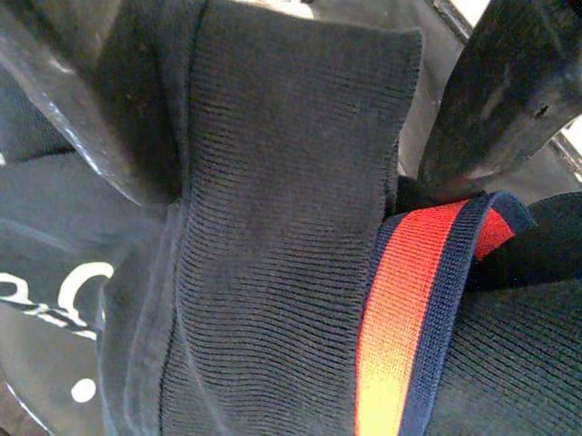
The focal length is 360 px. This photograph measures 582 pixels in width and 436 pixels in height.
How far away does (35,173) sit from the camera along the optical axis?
124 millimetres

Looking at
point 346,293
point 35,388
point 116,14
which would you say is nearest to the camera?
point 116,14

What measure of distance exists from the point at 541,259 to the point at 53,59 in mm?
99

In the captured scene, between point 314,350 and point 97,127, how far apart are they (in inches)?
2.50

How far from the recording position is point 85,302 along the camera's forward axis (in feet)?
0.49

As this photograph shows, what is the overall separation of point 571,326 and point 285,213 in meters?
0.06

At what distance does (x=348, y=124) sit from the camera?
0.275 feet

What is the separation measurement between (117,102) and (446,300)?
7.2 centimetres

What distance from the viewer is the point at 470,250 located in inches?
2.74

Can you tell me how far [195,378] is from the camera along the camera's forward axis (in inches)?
3.89

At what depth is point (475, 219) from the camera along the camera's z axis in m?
0.07

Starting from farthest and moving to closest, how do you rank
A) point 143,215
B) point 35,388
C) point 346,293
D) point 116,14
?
1. point 35,388
2. point 143,215
3. point 346,293
4. point 116,14

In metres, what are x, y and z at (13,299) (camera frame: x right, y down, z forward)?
(-0.121, 0.035, 0.155)

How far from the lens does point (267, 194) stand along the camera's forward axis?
0.09m

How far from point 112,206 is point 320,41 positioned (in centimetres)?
8.4

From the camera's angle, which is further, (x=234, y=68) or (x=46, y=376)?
(x=46, y=376)

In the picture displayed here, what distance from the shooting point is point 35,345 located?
30.3cm

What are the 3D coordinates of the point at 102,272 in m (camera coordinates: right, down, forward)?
(-0.073, 0.020, 0.139)

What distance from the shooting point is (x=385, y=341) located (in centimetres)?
7.4

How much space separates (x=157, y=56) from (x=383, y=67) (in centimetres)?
5.0

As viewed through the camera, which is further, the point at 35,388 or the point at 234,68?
the point at 35,388

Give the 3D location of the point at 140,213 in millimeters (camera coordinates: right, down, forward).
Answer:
(-48, -2, 115)

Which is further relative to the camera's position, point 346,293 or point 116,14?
point 346,293
